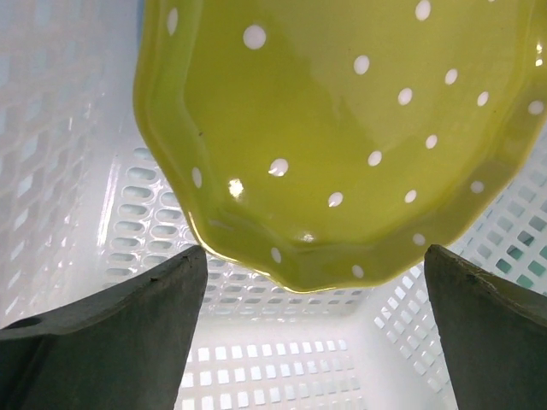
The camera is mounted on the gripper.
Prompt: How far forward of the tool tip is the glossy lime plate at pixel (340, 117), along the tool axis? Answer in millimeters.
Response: Approx. 46 mm

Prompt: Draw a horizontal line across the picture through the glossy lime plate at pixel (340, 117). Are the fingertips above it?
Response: No

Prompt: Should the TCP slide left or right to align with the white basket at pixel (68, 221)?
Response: Left

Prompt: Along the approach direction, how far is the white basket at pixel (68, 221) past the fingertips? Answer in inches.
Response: Approx. 0.4 in

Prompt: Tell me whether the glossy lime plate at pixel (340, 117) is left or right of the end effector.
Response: Right

